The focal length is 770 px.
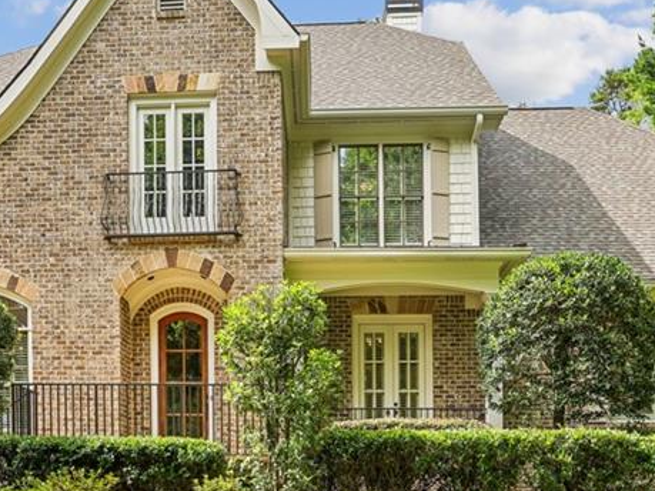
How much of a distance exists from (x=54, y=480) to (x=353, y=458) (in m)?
3.30

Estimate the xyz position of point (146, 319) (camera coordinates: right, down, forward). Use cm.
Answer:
(-292, 118, 1207)

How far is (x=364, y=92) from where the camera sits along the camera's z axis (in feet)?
46.1

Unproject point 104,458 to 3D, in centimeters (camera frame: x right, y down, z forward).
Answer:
(-242, 232, 801)

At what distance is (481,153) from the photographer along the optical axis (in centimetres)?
1639

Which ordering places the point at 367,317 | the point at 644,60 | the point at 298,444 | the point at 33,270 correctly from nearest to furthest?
the point at 298,444 → the point at 33,270 → the point at 367,317 → the point at 644,60

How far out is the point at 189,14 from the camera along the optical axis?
11618 mm

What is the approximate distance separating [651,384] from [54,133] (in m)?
8.93

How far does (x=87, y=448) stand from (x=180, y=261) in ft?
11.9

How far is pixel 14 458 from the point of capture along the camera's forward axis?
8.03 meters

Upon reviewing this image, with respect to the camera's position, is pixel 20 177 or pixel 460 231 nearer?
pixel 20 177

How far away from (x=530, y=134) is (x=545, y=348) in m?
8.22

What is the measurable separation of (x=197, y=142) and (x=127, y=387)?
3.79 m

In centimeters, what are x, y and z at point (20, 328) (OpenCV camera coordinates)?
(-431, 116, 1036)

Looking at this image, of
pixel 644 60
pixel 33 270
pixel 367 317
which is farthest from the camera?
pixel 644 60

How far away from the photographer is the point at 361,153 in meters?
13.5

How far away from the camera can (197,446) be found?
27.2 ft

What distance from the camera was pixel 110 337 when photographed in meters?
10.8

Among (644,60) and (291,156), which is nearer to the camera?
(291,156)

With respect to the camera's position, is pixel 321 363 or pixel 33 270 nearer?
pixel 321 363

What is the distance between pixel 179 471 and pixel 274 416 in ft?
3.98

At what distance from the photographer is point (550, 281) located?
1023 cm

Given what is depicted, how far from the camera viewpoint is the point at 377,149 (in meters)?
13.4
